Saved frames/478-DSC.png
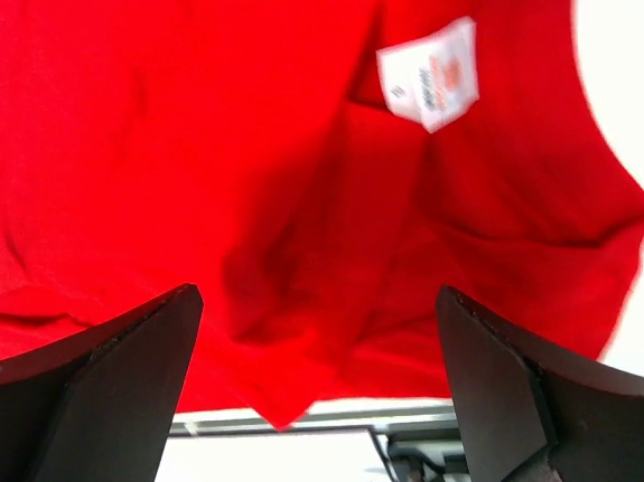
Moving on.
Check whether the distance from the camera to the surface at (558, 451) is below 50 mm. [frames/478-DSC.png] No
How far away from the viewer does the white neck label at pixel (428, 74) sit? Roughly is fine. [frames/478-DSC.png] 136 mm
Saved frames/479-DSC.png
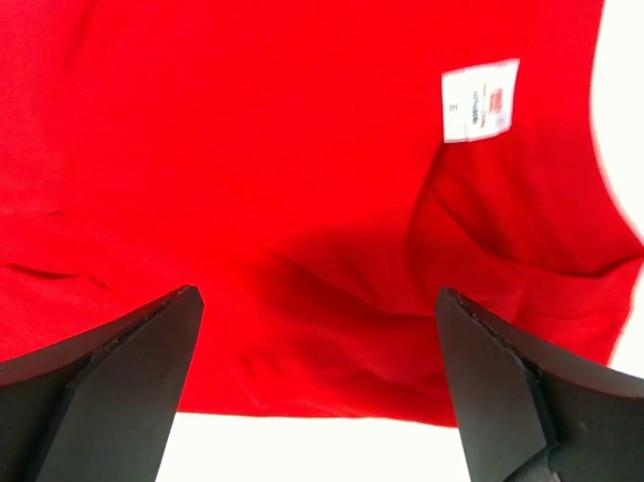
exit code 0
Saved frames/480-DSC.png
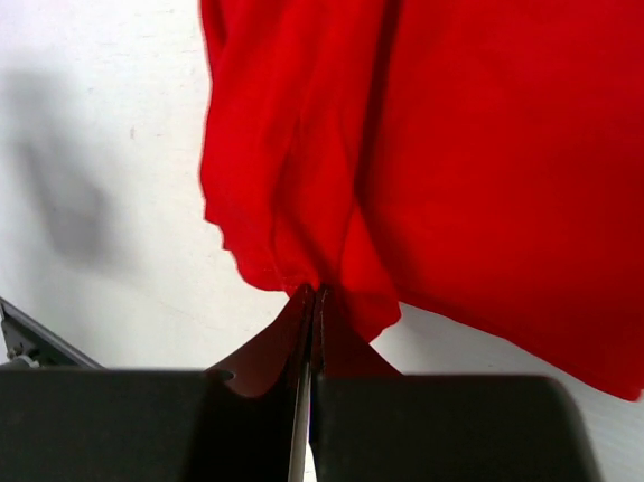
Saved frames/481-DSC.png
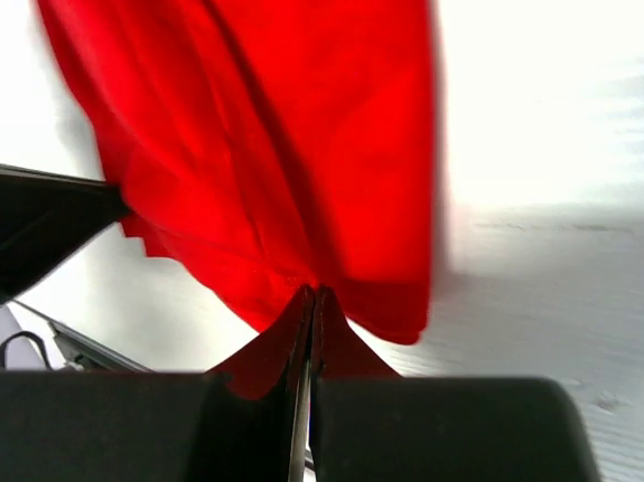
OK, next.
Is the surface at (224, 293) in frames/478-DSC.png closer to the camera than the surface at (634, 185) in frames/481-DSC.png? No
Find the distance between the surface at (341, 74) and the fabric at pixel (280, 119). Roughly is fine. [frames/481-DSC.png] 30 mm
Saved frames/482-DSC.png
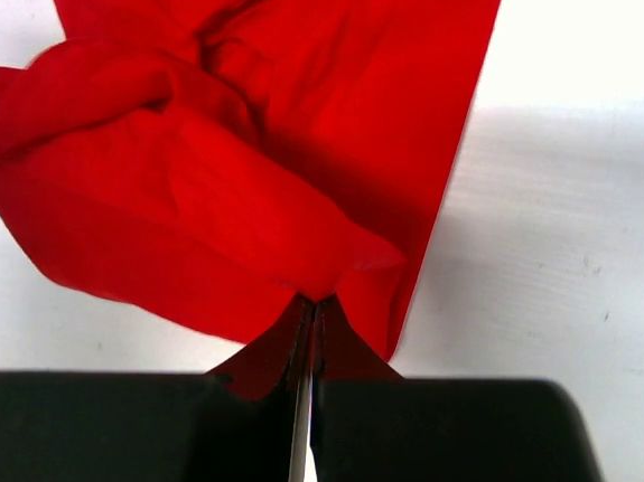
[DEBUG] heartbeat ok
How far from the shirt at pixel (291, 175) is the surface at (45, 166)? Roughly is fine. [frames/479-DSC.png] 125 mm
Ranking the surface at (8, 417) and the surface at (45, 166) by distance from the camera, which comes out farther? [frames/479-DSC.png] The surface at (45, 166)
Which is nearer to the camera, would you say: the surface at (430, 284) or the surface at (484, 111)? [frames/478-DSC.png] The surface at (484, 111)
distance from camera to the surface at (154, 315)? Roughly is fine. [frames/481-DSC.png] 321 mm
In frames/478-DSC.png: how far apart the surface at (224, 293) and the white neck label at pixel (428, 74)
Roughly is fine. 121 mm
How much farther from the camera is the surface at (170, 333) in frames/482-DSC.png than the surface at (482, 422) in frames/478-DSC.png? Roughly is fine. 207 mm
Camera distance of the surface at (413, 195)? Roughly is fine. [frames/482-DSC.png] 212 mm
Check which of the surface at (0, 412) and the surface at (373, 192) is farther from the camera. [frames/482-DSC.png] The surface at (373, 192)
